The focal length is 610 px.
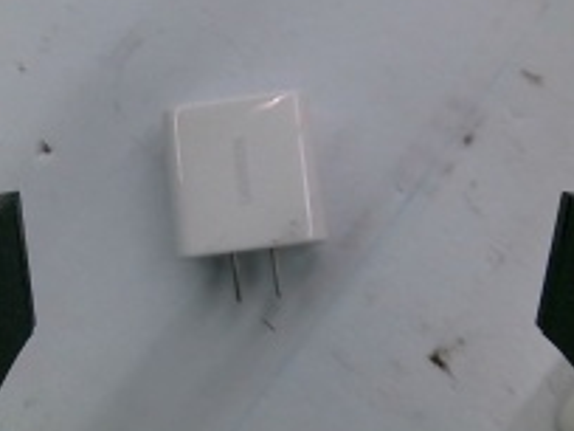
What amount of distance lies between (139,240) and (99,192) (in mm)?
22

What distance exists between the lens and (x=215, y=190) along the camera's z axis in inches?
7.41

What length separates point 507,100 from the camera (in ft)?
0.726

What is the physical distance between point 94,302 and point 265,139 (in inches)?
3.26

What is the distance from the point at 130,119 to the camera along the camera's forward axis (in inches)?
8.49

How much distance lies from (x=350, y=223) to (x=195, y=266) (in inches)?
2.18

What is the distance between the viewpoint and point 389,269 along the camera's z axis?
213 millimetres

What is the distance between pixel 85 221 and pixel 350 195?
93mm

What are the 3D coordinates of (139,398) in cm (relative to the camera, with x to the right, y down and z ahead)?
(-5.1, 6.2, 20.4)

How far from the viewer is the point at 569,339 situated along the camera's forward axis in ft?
0.358

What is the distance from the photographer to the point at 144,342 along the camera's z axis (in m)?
0.207

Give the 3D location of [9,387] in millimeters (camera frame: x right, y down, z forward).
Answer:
(-96, 60, 203)

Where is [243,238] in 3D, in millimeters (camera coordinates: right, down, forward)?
(-14, 7, 187)

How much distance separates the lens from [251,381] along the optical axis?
207 mm

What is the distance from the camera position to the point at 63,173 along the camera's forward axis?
0.698ft

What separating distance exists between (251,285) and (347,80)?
0.263ft

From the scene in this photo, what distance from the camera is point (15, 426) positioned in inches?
7.94

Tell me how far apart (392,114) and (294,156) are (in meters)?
0.049
